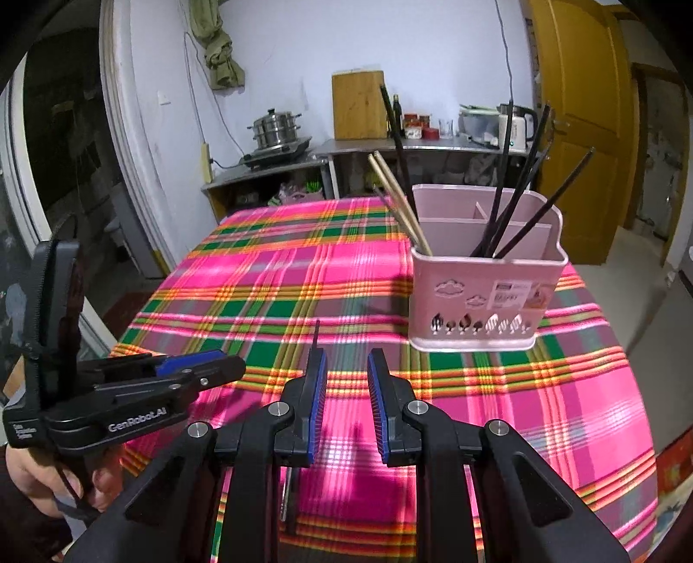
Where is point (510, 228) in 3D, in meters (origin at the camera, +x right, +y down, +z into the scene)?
(0.155, -0.059, 0.210)

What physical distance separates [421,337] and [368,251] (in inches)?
7.84

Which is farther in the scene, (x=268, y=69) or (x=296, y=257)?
(x=268, y=69)

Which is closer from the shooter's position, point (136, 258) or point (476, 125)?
point (476, 125)

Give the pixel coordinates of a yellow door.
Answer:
(580,130)

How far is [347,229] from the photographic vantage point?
0.493 m

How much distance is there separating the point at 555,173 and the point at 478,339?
145.1 centimetres

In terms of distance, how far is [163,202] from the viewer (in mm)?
1056

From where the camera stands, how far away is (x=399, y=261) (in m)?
0.389

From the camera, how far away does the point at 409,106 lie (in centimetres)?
127.7

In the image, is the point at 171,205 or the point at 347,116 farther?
the point at 347,116

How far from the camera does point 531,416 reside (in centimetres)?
18.0

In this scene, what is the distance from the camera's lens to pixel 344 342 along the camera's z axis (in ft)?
0.948

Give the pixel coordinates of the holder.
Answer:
[485,299]

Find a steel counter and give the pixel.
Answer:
[390,147]

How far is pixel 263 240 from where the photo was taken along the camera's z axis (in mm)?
522

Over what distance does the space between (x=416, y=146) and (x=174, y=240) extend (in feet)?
4.298

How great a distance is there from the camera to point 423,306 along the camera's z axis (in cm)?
23.6

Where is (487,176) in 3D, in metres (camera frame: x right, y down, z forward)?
(0.852, -0.692, 1.328)

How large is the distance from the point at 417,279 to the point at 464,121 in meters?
1.506
